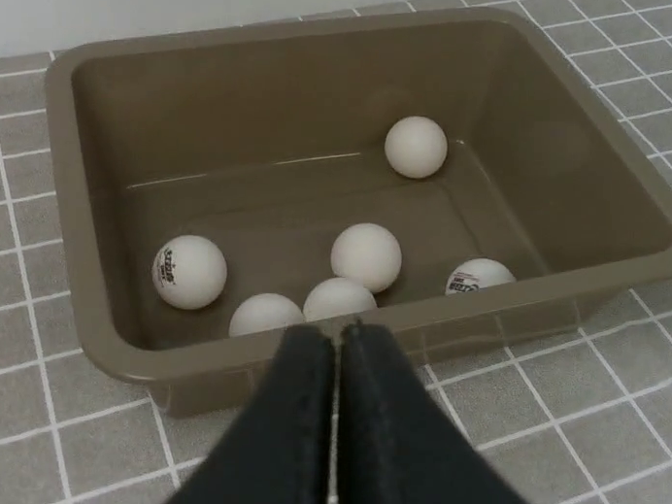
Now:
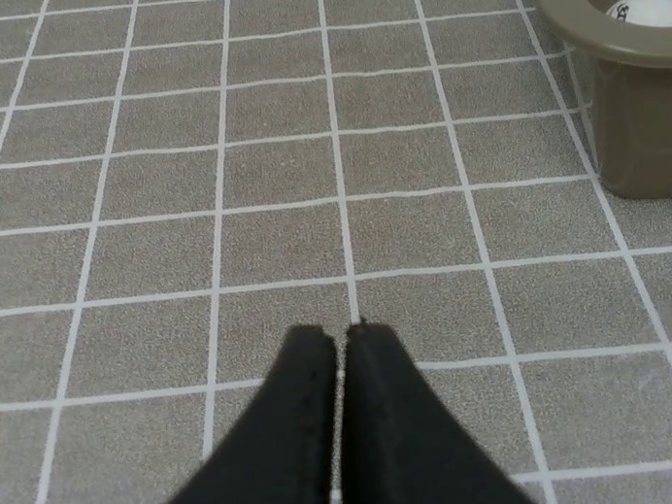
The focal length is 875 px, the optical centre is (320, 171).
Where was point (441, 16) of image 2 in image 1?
[34, 244]
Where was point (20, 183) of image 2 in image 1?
out of view
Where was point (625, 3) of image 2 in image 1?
[170, 247]
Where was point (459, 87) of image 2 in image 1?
[48, 321]
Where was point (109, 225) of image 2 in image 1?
out of view
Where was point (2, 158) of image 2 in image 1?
out of view
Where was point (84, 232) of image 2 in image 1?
out of view
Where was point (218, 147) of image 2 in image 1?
out of view
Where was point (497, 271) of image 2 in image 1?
out of view
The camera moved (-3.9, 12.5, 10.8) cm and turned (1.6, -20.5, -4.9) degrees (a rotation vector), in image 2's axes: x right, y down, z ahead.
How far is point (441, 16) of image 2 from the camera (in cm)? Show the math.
Same point in image 1: (34, 244)
Lens distortion: small
With the camera's turn undone = (34, 244) rotated by (-1.6, 20.5, 4.9) degrees = (350, 254)
Disparity in y = 254 - 16 = 238 px
Pixels from centre = 254 - 171 = 83 px
Depth = (focal length * move down - pixels from centre * move ahead) / disparity = (875 * 12.5 - 83 * 10.8) / 238 = (10937.5 - 896.4) / 238 = 10041.1 / 238 = 42.2 cm
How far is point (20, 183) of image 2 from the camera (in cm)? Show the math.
Same point in image 1: out of view, so can't triangulate
Depth ~ 35.0 cm
